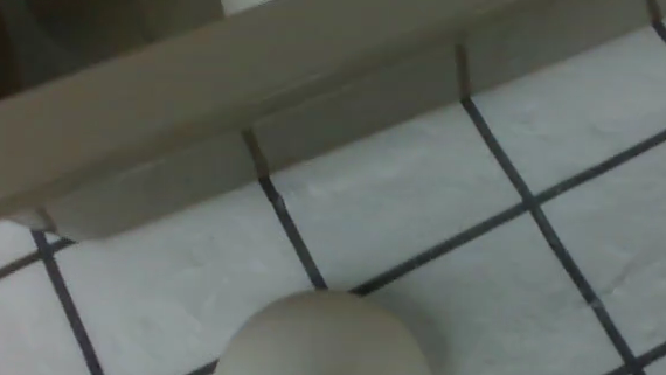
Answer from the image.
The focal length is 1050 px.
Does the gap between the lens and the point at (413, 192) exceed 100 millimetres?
yes

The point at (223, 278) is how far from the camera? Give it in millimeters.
228

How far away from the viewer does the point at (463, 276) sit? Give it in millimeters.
225

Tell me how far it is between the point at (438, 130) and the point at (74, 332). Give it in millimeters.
91

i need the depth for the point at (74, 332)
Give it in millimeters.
225

